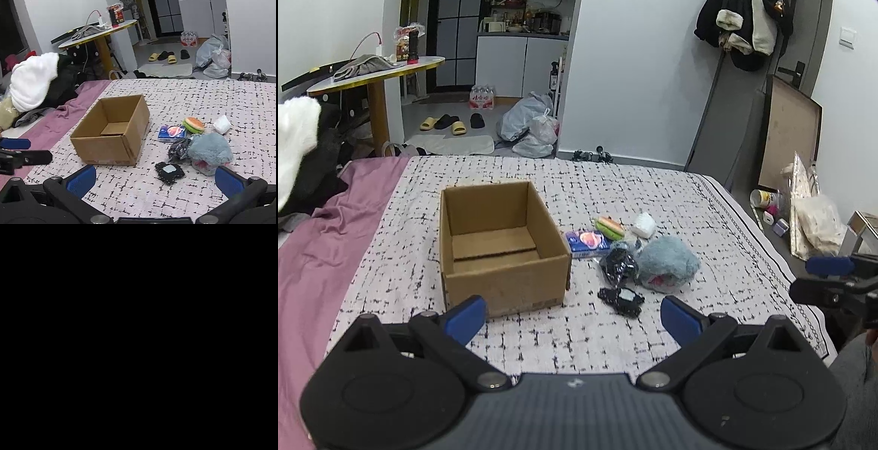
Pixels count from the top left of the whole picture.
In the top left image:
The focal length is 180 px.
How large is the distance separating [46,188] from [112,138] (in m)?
0.32

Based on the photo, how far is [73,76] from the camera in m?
0.99

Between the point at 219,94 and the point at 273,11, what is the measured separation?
3.657 feet

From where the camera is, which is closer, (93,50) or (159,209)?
(159,209)

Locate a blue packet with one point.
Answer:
[171,133]

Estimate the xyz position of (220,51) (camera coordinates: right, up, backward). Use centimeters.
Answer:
(72.1, 55.0, -148.7)

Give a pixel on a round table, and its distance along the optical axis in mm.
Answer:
(100, 35), 951 mm

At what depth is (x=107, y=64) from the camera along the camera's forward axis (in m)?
1.31

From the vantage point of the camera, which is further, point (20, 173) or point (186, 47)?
point (186, 47)

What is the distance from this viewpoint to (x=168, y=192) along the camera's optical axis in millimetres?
350

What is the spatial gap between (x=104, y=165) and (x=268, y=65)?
1549mm

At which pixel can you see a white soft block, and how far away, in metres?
(221, 124), 0.448 metres

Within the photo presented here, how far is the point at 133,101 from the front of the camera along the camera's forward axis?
22.33 inches

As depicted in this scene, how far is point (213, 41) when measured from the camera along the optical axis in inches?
64.59

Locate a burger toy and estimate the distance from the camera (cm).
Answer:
(192, 124), 47.1 cm

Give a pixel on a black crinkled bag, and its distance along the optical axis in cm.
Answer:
(179, 148), 41.0 cm

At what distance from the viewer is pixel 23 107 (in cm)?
82.8

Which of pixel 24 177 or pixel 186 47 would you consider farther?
pixel 186 47

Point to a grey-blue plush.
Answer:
[210, 153]

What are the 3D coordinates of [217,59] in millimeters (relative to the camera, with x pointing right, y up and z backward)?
(705, 483, -1529)

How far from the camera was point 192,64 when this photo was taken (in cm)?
198.6

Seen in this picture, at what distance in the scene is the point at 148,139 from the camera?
511mm

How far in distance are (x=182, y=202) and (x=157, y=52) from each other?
2520 millimetres
